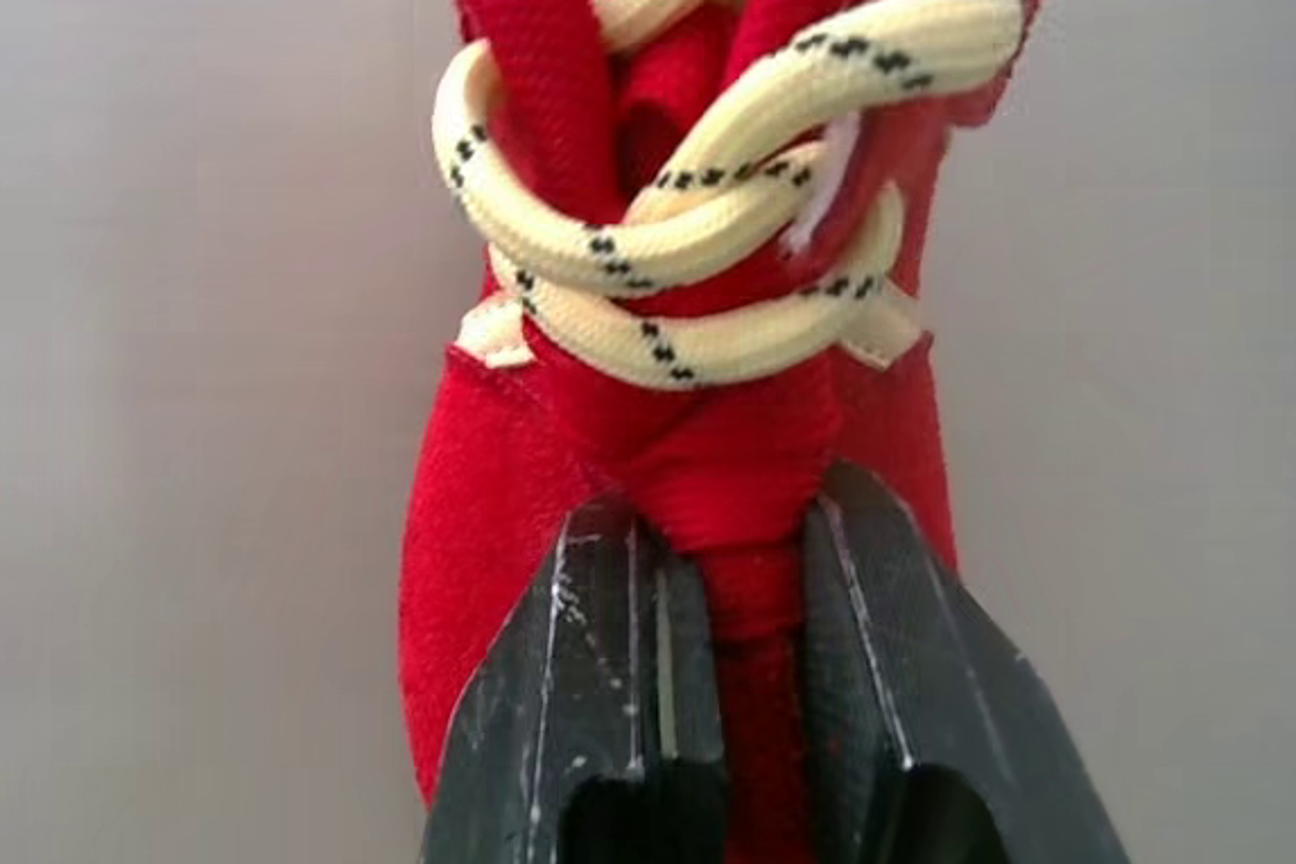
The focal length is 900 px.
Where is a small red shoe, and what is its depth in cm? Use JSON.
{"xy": [704, 96], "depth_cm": 6.9}
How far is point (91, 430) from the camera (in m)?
0.121
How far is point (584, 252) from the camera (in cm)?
6.5
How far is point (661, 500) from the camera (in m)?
0.076
